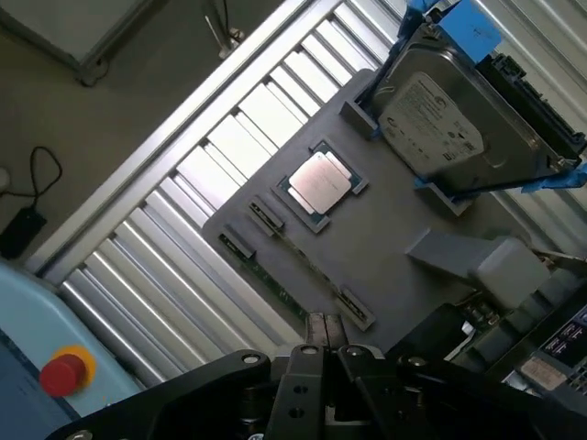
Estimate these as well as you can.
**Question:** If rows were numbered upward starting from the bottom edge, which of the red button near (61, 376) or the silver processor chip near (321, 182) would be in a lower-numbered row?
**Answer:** the red button

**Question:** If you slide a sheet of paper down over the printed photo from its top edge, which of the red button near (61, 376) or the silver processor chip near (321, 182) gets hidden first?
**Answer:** the silver processor chip

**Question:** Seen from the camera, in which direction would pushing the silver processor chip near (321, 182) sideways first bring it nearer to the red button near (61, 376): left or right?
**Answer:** left

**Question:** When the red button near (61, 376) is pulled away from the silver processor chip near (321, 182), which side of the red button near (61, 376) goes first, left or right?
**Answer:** left

